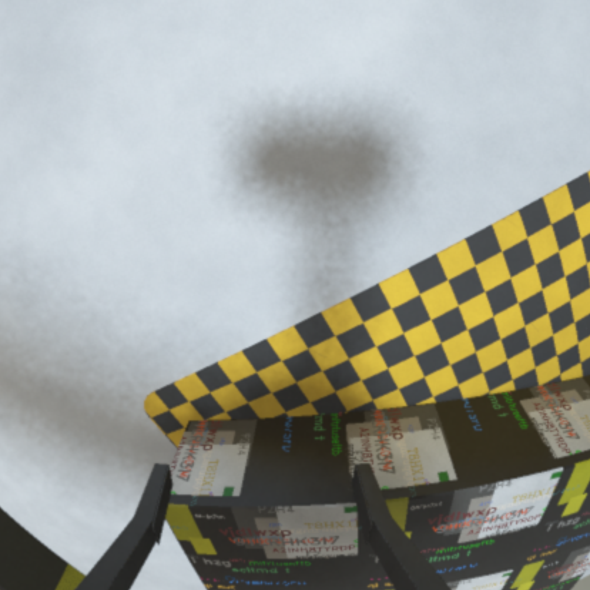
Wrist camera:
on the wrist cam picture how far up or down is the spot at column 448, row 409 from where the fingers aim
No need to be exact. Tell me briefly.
Roughly 2 millimeters up.
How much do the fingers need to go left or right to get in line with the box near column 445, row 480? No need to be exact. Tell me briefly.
Maybe 71 millimeters to the right.
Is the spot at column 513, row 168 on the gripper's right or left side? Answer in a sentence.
That's right.
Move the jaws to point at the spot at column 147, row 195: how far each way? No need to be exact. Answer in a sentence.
You'd go 47 millimeters to the left and 96 millimeters up.
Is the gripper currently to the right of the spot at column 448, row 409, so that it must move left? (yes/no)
No
